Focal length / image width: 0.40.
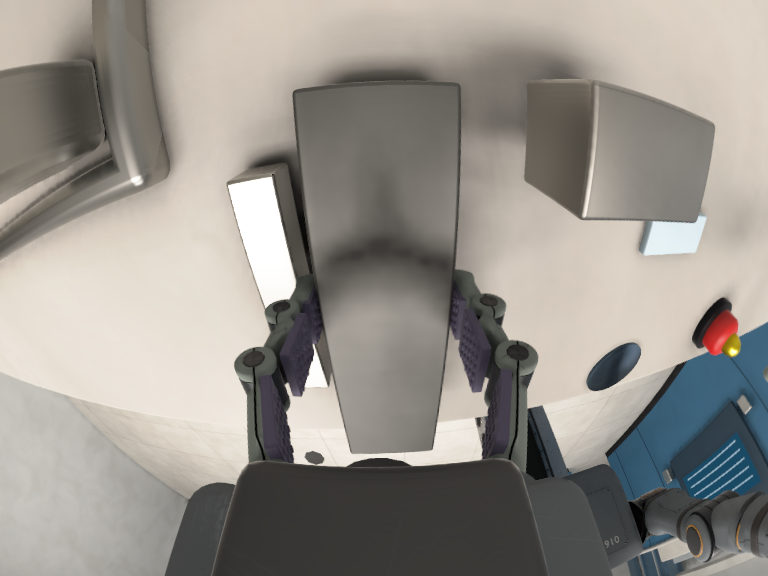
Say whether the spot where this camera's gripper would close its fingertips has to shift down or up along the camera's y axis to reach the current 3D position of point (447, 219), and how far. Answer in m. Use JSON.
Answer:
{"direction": "up", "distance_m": 0.036}

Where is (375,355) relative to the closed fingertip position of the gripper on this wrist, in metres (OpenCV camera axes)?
(-0.005, 0.024, 0.008)

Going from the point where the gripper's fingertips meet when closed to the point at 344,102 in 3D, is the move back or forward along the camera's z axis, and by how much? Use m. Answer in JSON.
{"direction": "back", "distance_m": 0.048}

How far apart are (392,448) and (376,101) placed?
20.4 centimetres

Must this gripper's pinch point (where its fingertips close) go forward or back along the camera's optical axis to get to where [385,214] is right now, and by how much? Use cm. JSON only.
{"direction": "back", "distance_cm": 2.7}

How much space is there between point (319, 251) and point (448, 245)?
0.052 meters

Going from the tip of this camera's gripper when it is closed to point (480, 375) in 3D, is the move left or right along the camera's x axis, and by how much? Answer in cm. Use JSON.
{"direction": "right", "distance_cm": 3.3}

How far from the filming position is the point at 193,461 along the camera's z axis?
8.423ft

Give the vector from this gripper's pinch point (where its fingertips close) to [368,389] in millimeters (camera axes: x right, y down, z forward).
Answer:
(-9, 46, 21)

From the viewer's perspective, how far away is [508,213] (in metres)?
0.153

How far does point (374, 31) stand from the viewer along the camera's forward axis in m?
0.101

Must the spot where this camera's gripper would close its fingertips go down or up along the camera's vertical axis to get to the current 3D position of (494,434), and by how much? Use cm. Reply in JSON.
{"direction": "down", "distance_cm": 2.8}

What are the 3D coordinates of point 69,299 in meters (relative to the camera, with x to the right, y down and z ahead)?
(-0.295, 0.011, 0.178)

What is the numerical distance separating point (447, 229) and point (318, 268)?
5.4 cm

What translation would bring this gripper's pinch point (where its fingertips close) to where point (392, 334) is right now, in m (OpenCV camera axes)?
(0.003, 0.012, 0.002)

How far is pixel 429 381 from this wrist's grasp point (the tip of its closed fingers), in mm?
51

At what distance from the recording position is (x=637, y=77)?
0.331 feet

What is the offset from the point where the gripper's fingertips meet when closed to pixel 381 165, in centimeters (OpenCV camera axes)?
(-0.2, -5.3, -3.6)

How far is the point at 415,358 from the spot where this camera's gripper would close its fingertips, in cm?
3.1

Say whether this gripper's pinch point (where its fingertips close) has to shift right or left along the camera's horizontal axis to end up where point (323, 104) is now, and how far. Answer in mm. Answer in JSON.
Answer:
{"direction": "left", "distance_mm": 22}
